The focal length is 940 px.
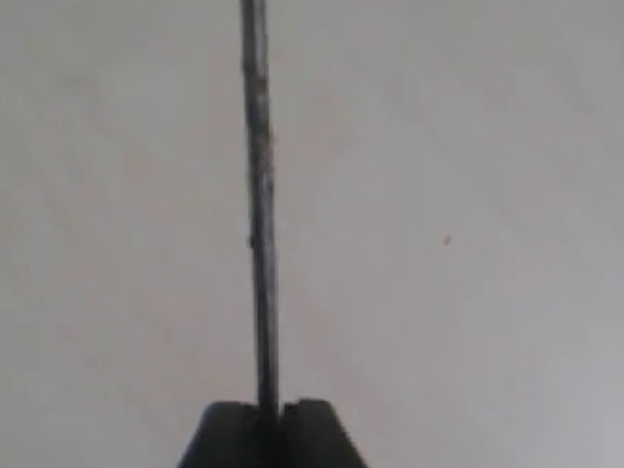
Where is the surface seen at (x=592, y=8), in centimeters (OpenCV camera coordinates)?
(6.2, -5.0, 21.3)

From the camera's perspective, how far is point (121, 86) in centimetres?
21.5

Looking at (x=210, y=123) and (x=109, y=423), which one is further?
(x=109, y=423)

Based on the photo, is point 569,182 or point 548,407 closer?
point 569,182

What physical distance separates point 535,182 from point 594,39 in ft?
0.116

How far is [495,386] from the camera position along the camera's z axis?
24.7 cm

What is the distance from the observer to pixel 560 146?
0.736 ft

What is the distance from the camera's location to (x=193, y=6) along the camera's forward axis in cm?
20.9

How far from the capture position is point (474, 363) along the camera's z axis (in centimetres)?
24.5

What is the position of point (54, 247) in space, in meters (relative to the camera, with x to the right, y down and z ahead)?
(-0.063, 0.003, 0.228)

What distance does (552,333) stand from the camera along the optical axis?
24.2 centimetres

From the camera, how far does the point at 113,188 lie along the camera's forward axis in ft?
0.734

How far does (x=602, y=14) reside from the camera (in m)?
0.214

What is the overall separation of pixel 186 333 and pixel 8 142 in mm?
64

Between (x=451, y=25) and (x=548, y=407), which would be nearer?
(x=451, y=25)

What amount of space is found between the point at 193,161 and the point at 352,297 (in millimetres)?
52

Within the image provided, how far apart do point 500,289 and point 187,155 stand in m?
0.084

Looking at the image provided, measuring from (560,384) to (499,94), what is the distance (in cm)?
7.9

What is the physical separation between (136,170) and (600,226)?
0.369 feet

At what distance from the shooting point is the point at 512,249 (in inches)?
9.19

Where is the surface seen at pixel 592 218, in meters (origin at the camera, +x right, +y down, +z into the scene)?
(0.067, -0.004, 0.231)
